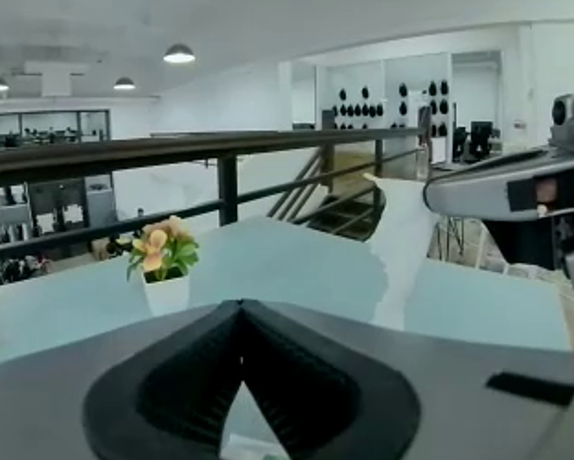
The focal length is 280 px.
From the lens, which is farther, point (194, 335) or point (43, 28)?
point (43, 28)

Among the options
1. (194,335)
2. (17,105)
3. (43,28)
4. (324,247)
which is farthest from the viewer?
(17,105)

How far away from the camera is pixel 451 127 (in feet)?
14.157

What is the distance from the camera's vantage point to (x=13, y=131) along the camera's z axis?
367.0cm

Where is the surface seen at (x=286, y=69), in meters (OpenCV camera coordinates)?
(0.061, -2.625, 4.078)

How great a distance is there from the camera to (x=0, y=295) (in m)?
0.357

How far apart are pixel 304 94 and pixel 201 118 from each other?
210.5 cm

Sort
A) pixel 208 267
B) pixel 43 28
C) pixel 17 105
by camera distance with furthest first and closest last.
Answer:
pixel 17 105
pixel 43 28
pixel 208 267

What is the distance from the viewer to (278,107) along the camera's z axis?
4330 mm

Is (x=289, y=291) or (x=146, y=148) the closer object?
(x=289, y=291)

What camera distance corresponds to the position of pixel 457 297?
0.491 meters

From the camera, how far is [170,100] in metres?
5.191

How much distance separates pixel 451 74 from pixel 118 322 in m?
5.526

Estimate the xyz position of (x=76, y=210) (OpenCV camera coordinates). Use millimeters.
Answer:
(-5138, -237, 5686)

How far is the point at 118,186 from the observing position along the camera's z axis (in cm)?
634.4

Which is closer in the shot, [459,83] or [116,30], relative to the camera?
[116,30]

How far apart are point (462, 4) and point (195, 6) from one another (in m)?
3.802

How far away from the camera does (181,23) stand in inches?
144.62

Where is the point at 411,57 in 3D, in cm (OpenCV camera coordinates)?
(235.5, -291.1, 424.2)

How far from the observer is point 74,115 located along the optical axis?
4.436m

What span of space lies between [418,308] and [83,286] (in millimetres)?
589

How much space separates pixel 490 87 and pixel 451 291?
5412 millimetres

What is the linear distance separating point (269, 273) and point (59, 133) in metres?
6.286
